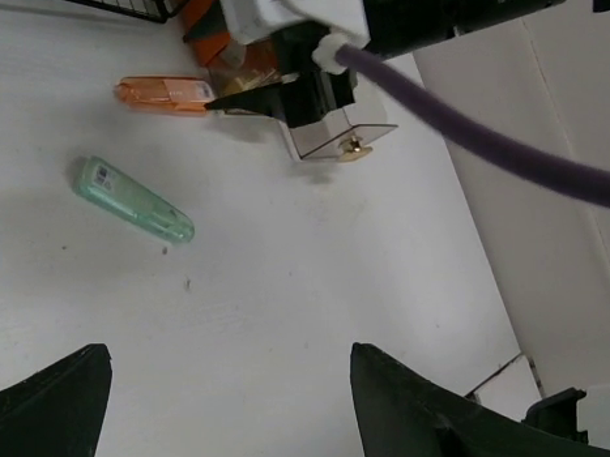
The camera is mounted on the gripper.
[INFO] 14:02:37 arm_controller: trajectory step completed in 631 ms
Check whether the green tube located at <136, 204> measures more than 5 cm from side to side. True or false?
false

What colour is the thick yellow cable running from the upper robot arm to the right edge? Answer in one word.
Purple

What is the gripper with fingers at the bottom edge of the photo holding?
Nothing, it's empty

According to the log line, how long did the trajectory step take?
The trajectory step took 631 ms.

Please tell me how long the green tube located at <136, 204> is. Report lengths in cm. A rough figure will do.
I'd guess 9 cm.

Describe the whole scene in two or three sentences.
A pale work surface holds a green elongated item, an orange one and a clear box with a brass-coloured knob. A black and white robot arm with a cable reaches in from the top, near the box. Dark gripper fingers show at the bottom edge, and a plain pale area lies beyond the surface on the right.

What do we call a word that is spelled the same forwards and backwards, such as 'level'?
It is called a palindrome.

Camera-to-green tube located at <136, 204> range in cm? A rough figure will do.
Approximately 32 cm.

